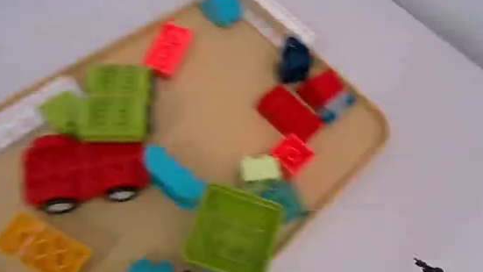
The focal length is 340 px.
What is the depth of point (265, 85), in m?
0.370
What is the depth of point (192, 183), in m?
0.280
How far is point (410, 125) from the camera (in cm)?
38.7
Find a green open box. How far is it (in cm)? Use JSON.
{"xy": [233, 232], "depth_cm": 27.7}
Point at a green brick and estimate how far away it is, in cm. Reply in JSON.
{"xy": [115, 103], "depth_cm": 29.3}
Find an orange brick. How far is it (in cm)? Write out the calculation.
Location: (43, 247)
Endpoints: (6, 227), (80, 270)
Span in pixels = √((80 - 6)² + (270 - 227)²) = 86 px
True span ≈ 6.4 cm
Distance = focal length · true span / span in pixels = 340 · 6.4 / 86 = 25.3 cm
